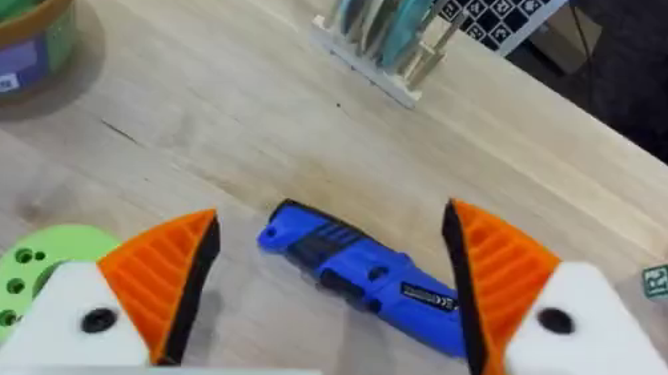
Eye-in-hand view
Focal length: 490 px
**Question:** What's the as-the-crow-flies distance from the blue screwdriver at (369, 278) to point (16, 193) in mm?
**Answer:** 253

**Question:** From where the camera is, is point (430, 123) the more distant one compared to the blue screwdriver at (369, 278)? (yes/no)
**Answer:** Yes

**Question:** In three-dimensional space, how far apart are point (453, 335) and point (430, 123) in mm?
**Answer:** 215

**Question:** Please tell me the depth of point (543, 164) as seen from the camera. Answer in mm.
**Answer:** 520

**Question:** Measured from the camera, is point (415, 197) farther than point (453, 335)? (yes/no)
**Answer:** Yes

